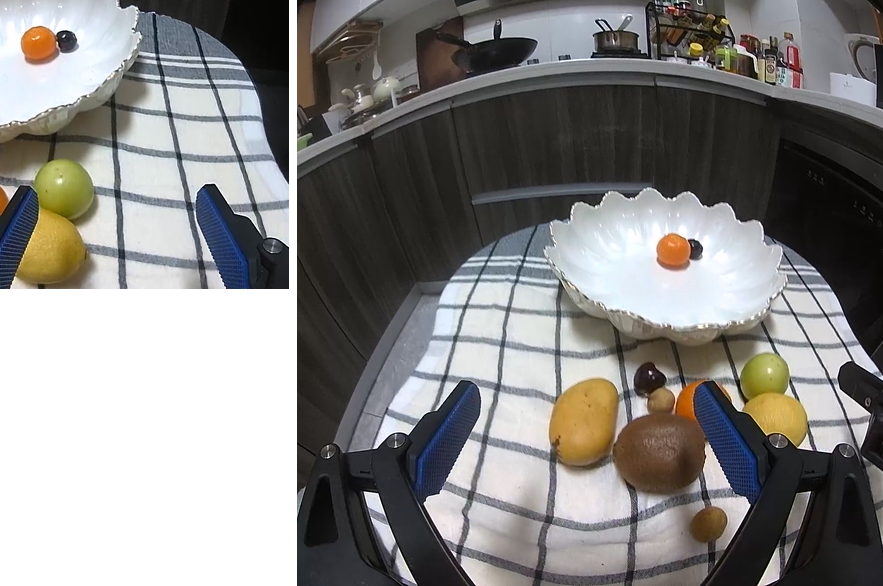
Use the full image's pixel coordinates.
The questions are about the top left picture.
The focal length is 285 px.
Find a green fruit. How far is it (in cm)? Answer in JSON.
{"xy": [64, 189], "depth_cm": 19.7}
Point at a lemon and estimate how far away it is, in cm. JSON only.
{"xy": [53, 253], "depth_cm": 15.6}
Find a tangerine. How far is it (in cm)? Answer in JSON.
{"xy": [39, 44], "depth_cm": 33.0}
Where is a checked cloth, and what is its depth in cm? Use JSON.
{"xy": [159, 142], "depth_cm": 27.7}
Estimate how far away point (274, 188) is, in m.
0.238
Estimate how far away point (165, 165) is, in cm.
25.8
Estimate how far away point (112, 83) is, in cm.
24.2
